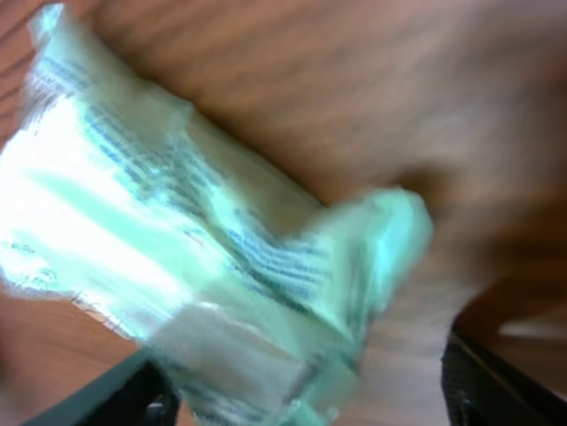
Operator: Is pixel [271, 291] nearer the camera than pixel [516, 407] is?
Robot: No.
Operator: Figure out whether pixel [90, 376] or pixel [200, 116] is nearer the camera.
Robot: pixel [200, 116]
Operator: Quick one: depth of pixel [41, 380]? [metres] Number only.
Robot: 0.231
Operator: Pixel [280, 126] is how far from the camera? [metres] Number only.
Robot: 0.102
